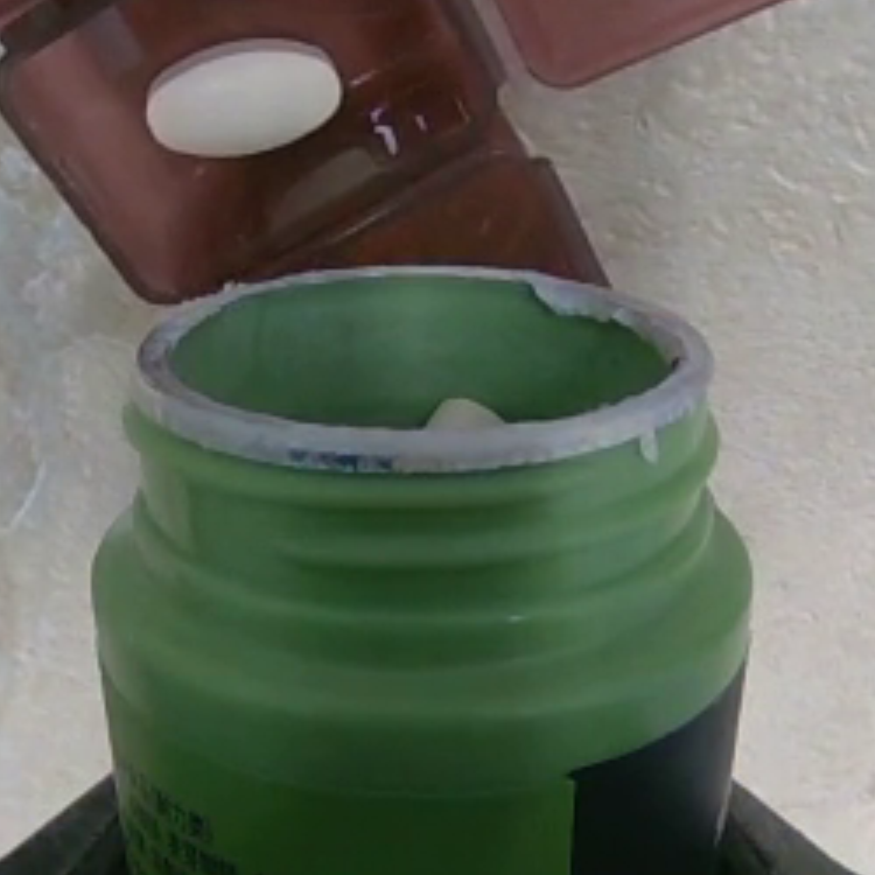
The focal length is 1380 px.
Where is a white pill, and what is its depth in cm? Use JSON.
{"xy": [239, 99], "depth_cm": 12.2}
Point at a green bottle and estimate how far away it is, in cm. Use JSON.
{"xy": [425, 663], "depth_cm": 8.4}
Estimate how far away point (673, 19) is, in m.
0.115
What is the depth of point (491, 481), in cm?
8.0
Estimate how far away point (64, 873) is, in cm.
10.5
